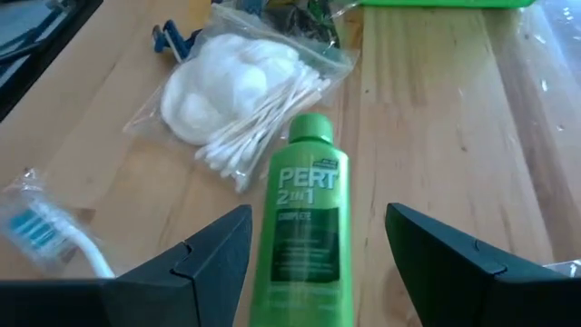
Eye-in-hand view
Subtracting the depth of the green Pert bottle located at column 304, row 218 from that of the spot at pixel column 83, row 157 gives 50 mm.
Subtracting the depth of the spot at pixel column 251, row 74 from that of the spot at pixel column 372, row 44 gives 51 mm.
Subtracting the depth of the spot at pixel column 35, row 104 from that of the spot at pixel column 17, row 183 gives -32 mm.
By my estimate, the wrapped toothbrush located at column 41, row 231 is 130 mm from the camera.
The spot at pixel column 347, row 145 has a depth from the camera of 163 mm.
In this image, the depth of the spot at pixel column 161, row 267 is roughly 60 mm.
